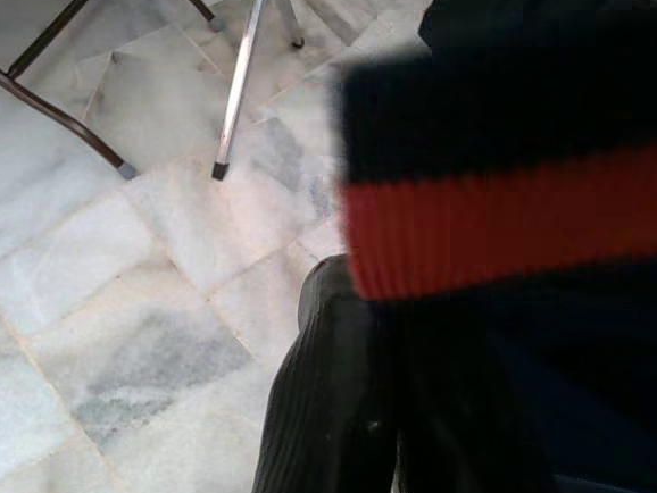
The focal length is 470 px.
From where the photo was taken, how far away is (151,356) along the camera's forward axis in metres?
0.714

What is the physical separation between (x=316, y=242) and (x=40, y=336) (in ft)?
1.507

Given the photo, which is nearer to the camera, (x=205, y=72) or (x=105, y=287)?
(x=105, y=287)

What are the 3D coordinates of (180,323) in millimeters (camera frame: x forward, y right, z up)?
(745, -237, -123)

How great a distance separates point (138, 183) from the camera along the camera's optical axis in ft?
2.721

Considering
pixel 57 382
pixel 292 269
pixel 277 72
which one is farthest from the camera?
pixel 277 72

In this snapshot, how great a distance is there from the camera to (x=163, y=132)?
0.885 metres

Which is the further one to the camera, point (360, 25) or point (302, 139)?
point (360, 25)

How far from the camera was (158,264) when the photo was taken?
77.1cm

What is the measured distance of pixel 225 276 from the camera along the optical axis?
78.4 centimetres

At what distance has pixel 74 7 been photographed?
2.660ft

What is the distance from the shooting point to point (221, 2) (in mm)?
1094

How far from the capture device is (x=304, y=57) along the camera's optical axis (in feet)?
3.521

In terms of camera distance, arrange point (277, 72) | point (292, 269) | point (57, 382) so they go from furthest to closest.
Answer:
point (277, 72) > point (292, 269) > point (57, 382)

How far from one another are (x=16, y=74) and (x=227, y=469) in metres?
0.699

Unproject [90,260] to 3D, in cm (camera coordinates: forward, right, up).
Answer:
(75.7, -38.6, -2.3)

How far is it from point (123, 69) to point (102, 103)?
3.78 inches

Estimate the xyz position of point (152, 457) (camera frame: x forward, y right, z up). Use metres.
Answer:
(0.653, -0.247, -0.298)

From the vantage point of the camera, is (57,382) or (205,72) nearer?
(57,382)

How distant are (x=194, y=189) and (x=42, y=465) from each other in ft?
1.563

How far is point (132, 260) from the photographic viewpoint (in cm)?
76.6

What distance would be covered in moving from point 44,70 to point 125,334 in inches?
21.58

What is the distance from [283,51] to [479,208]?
3.605 feet
